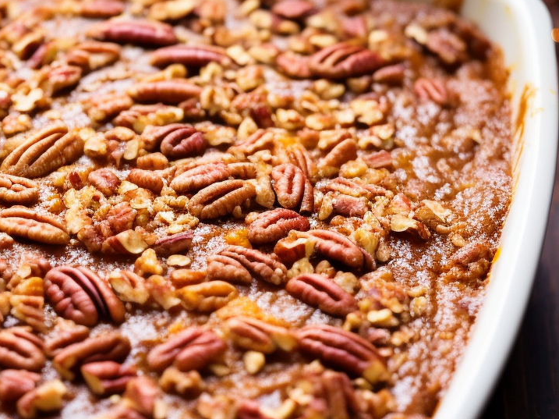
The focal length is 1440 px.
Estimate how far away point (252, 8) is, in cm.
55.6
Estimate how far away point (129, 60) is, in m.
0.538
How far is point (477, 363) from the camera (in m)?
0.423
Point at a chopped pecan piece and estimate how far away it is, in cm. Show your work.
Pixel: (343, 352)
Opposite edges: (299, 331), (387, 373)
Span in the image = sqrt((387 - 299)**2 + (373 - 331)**2) = 98 px
Real span ~ 3.0 cm
Distance = focal length * real span / span in the image = 1440 * 3.0 / 98 = 44.1 cm
